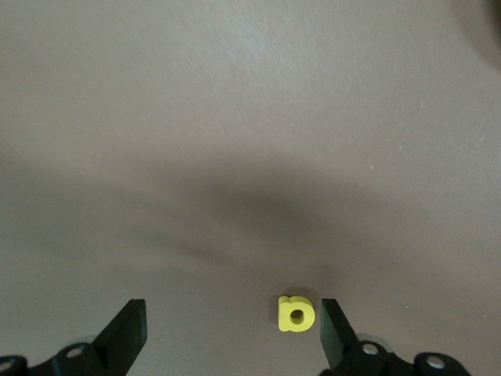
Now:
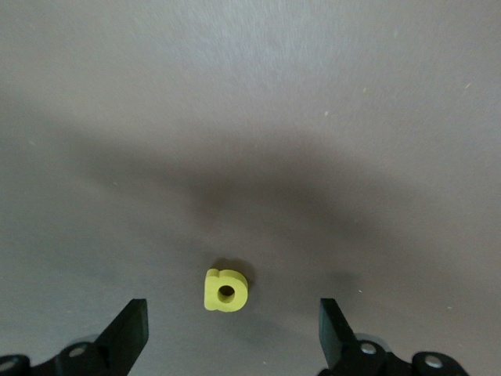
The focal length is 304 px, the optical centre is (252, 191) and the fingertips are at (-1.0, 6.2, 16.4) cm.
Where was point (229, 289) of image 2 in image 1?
[299, 312]
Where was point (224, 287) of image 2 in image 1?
[295, 311]
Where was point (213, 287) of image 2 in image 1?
[286, 311]
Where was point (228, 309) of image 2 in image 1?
[298, 329]
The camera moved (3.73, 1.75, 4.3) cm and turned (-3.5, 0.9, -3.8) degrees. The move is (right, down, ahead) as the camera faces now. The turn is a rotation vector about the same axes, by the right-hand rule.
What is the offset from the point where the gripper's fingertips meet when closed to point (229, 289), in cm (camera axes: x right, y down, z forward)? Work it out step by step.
Same point in image 1: (299, 312)
Lens distortion: small
Corrected for the turn = (299, 312) rotated by (3.5, -0.9, 3.8) degrees = (286, 293)
Parallax in x = 286 - 229 = 57 px
Pixels from centre = 286 - 252 = 34 px
Depth = (focal length * move right - pixels from centre * move ahead) / parallax = (304 * 3.73 - 34 * 4.3) / 57 = (1133.92 - 146.2) / 57 = 987.72 / 57 = 17.3 cm
Right of the camera = (x - centre x) * depth / focal length = (229 - 252) * 17.3 / 304 = -1.3 cm
Down from the camera = (y - centre y) * depth / focal length = (289 - 191) * 17.3 / 304 = 5.6 cm
Offset = (right, down, depth) - fingertips = (-1.3, 5.6, 17.3) - (-1.0, 6.2, 16.4) = (-0.3, -0.6, 0.9) cm
Would closing now pinch that exact spot? maybe
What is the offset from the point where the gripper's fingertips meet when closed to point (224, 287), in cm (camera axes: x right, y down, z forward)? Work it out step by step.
Same point in image 1: (295, 311)
Lens distortion: small
Corrected for the turn = (295, 311) rotated by (3.5, -0.9, 3.8) degrees = (282, 292)
Parallax in x = 282 - 224 = 58 px
Pixels from centre = 282 - 252 = 30 px
Depth = (focal length * move right - pixels from centre * move ahead) / parallax = (304 * 3.73 - 30 * 4.3) / 58 = (1133.92 - 129) / 58 = 1004.92 / 58 = 17.3 cm
Right of the camera = (x - centre x) * depth / focal length = (224 - 252) * 17.3 / 304 = -1.6 cm
Down from the camera = (y - centre y) * depth / focal length = (287 - 191) * 17.3 / 304 = 5.5 cm
Offset = (right, down, depth) - fingertips = (-1.6, 5.5, 17.3) - (-1.0, 6.2, 16.4) = (-0.6, -0.7, 0.9) cm
Would closing now pinch that exact spot? maybe
